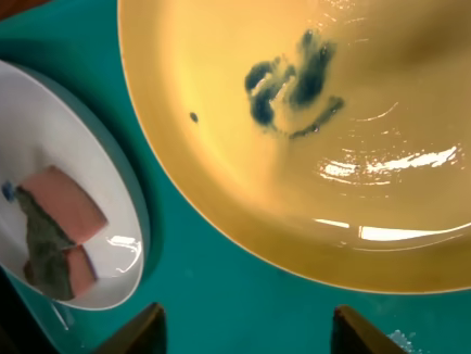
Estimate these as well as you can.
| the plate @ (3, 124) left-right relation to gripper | Left |
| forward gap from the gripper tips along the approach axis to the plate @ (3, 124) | 16 centimetres |
